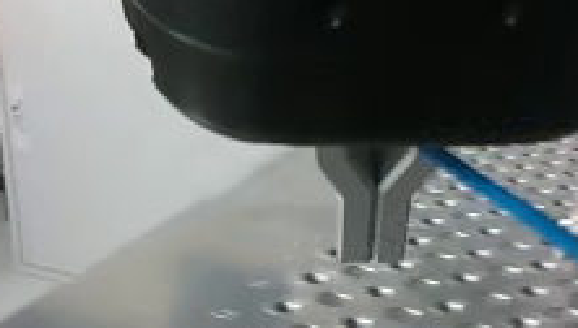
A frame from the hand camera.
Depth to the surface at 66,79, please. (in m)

Approx. 1.518 m.

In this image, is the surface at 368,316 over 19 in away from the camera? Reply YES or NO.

NO.

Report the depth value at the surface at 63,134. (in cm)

Approx. 156.1 cm.

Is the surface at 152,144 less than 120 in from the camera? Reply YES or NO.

YES.

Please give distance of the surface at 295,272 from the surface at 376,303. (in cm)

Approx. 2.8 cm.

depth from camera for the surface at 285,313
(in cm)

Approx. 21.3 cm.

